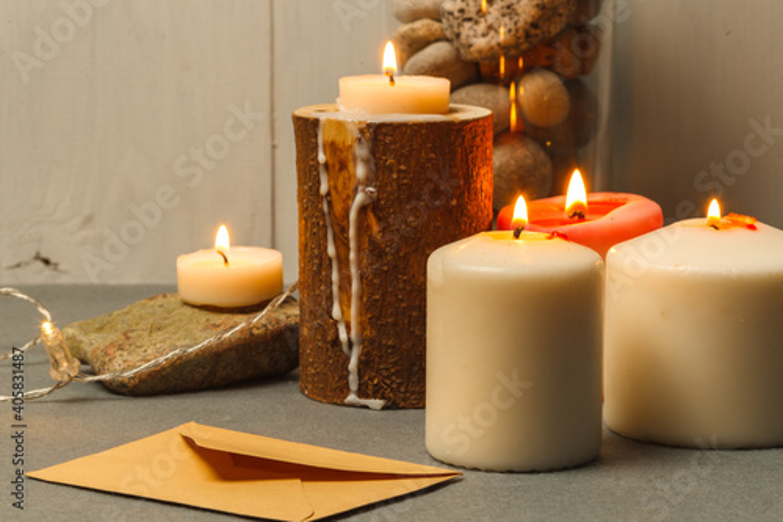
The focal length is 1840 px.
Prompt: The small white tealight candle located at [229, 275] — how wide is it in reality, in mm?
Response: About 39 millimetres.

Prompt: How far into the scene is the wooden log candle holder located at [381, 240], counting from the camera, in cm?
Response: About 63.4 centimetres.

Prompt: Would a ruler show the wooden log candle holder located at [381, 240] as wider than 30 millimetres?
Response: Yes.

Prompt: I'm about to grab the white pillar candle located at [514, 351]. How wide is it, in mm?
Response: About 53 millimetres.

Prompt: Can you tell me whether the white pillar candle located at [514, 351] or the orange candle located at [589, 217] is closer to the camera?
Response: The white pillar candle.

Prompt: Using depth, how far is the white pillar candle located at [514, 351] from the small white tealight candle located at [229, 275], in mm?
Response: About 153 millimetres.

